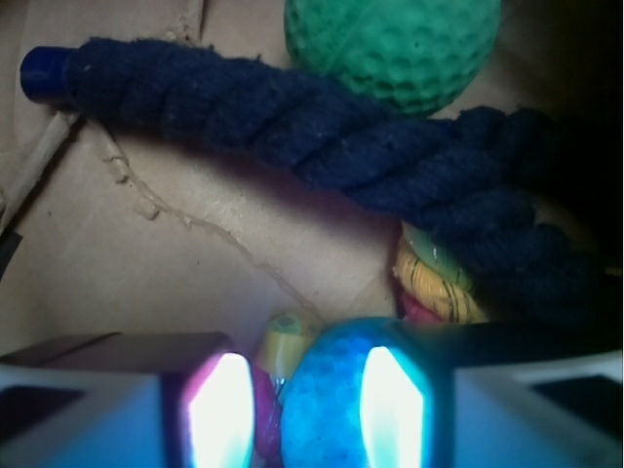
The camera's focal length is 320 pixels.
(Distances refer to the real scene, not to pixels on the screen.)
how far point (93,233) from point (80,258)
=> 0.7 centimeters
Point (43,203) and point (19,343): distance?
=> 3.5 centimeters
Find the distance between point (482,267) and point (534,45).
=> 6.5 centimeters
What distance separates point (93,233) from the camera?
=> 7.5 centimeters
Point (80,258) is how far from the camera?
=> 7.4 centimeters
Estimate the camera's range to point (43,203).
=> 7.3 centimeters
Please report the distance between the lens and point (534,45).
=> 7.5 centimeters
